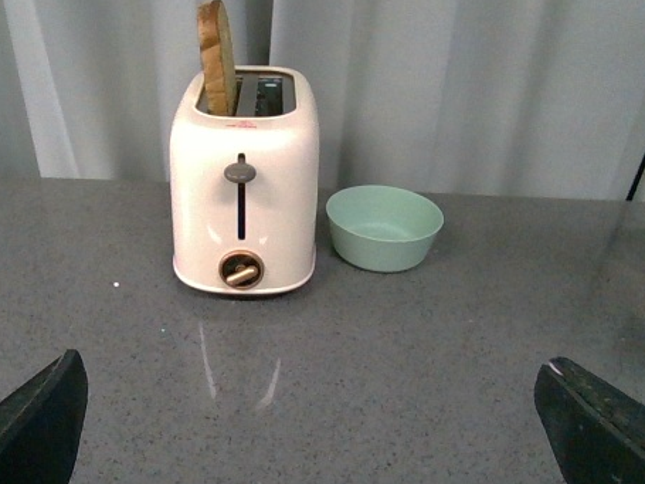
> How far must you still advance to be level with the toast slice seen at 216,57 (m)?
approx. 0.429 m
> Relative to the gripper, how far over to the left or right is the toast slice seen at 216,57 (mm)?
left 42 mm
